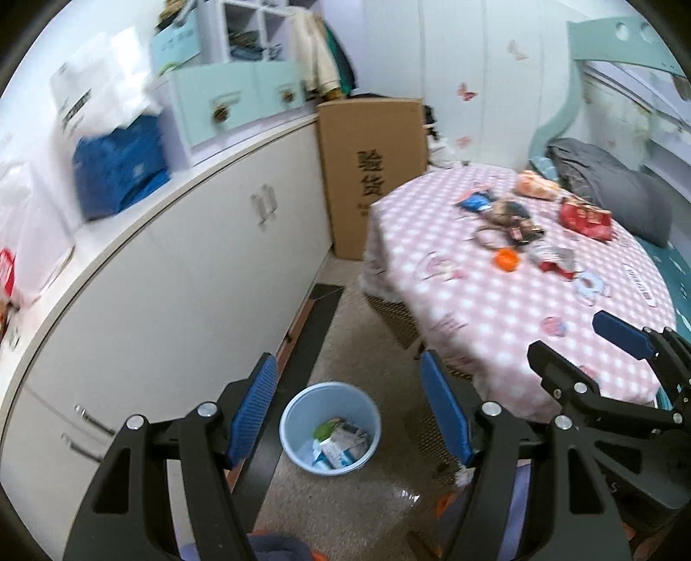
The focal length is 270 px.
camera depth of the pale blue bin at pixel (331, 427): 30.8 inches
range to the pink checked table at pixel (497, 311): 9.1 inches
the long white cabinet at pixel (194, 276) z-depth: 21.2 inches
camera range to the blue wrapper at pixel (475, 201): 14.5 inches
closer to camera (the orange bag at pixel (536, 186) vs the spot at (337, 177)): the orange bag at pixel (536, 186)
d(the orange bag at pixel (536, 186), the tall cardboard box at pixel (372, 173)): 32.0 inches
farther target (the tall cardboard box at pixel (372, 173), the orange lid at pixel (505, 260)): the tall cardboard box
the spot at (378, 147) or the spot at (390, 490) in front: the spot at (390, 490)
